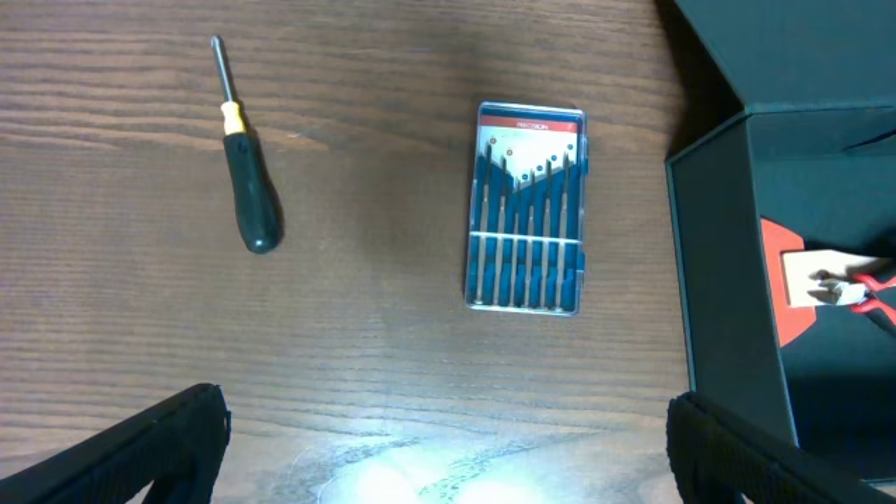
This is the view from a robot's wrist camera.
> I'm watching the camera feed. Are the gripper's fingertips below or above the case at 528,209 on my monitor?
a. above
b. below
b
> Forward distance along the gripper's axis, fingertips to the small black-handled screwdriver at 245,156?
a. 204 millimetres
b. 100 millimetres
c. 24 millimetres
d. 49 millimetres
a
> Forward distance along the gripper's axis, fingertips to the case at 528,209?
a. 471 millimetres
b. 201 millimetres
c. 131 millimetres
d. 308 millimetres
b
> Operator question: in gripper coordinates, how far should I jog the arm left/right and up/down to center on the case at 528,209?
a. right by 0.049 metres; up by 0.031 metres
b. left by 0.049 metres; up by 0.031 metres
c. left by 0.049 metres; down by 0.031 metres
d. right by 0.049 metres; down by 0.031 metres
d
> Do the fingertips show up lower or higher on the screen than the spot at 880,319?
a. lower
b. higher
a
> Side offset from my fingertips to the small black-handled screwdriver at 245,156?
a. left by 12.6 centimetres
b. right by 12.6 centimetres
a
